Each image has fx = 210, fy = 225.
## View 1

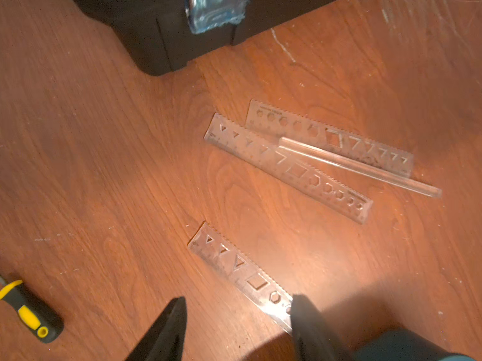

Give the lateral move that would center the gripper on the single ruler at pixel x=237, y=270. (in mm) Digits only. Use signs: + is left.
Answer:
+5
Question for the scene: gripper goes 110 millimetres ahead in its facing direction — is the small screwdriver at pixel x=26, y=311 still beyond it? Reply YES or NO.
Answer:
NO.
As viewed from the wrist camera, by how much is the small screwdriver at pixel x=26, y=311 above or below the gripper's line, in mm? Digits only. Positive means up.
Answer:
-100
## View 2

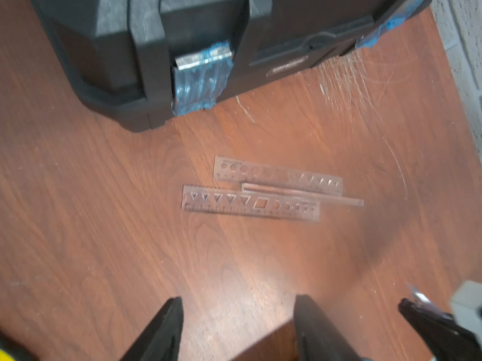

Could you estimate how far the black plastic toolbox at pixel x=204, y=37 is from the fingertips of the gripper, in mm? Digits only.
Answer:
152
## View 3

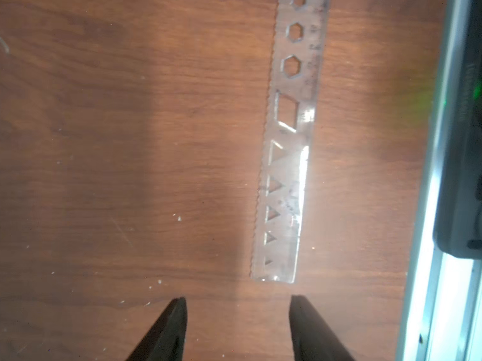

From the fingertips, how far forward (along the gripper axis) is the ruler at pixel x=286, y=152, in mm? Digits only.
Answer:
75
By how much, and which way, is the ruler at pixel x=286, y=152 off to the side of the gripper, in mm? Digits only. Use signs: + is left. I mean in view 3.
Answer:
-31
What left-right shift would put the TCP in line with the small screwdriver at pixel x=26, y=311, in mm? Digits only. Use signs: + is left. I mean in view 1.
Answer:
+197
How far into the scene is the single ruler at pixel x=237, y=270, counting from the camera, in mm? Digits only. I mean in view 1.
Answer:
236
